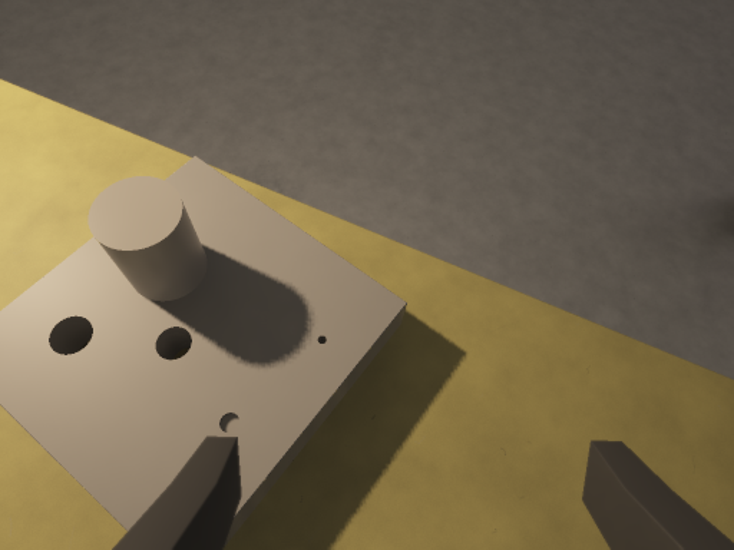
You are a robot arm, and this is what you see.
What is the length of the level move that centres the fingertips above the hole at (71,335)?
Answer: approximately 22.3 cm
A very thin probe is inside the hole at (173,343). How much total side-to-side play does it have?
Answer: approximately 2.4 cm
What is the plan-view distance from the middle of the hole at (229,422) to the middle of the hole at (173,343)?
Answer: approximately 6.7 cm
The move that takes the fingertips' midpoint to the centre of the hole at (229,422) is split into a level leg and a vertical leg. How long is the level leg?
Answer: approximately 9.9 cm
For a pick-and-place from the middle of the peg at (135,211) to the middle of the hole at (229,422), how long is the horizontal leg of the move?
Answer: approximately 12.3 cm
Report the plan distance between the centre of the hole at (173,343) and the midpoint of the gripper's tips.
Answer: approximately 16.5 cm
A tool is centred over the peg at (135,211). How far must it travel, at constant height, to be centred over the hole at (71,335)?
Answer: approximately 7.6 cm
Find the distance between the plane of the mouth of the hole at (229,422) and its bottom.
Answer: approximately 0.4 cm
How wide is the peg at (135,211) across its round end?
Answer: approximately 5.4 cm
